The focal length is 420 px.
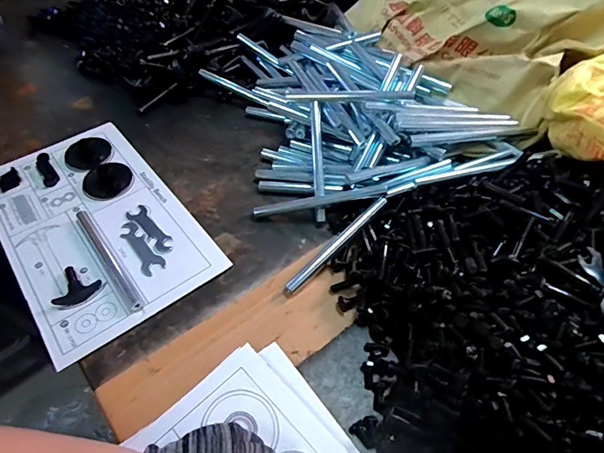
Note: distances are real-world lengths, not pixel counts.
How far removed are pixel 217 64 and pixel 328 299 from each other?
0.500 m

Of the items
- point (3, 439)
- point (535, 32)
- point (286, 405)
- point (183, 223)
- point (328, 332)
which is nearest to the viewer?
point (3, 439)

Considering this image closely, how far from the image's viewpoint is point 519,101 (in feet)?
2.059

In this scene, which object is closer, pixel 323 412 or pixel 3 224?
pixel 323 412

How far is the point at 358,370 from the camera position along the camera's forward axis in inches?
18.05

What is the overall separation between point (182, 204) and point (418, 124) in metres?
0.345

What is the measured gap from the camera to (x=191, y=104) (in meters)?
0.734

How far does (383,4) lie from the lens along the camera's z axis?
73.7cm

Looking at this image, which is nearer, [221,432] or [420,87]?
[221,432]

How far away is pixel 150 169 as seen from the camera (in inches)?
24.51

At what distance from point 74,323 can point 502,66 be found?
0.661m

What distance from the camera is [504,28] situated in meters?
0.634

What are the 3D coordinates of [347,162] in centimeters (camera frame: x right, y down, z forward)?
(6.1, -9.1, 60.8)

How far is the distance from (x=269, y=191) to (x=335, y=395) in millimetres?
289

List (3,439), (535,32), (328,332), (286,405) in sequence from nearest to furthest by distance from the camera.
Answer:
(3,439) → (286,405) → (328,332) → (535,32)

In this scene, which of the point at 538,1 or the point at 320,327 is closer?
the point at 320,327

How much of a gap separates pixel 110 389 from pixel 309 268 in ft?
0.856

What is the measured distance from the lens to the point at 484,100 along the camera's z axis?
63.9cm

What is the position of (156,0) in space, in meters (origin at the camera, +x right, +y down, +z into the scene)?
(-0.310, -0.481, 0.861)

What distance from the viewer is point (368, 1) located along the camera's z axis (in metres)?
0.783

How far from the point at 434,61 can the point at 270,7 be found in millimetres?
356

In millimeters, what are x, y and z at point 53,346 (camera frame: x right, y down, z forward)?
(-278, 135, 437)

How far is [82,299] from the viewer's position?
0.468m
